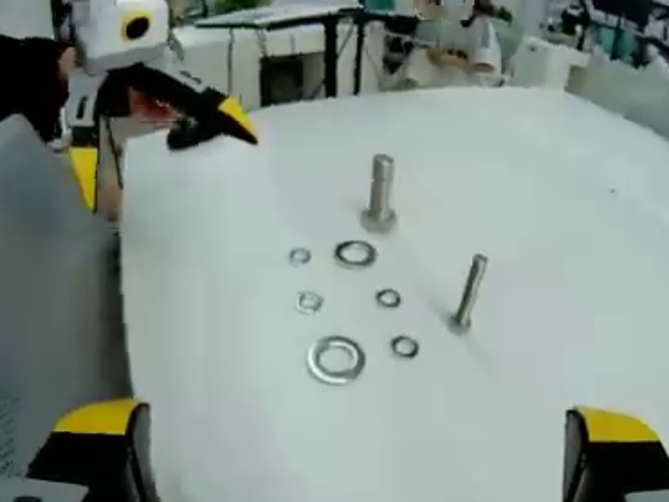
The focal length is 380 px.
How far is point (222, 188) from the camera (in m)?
0.350
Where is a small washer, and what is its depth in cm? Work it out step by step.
Location: (341, 371)
Edges: (309, 360), (365, 360)
Size in the image = 365 - 309 = 56 px
Physical size ~ 3.2 cm
Depth = focal length * physical size / size in the image = 380 * 3.2 / 56 = 21.7 cm
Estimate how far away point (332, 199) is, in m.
0.332
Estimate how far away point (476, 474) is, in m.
0.155
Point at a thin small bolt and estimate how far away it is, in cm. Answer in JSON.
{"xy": [462, 318], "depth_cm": 22.6}
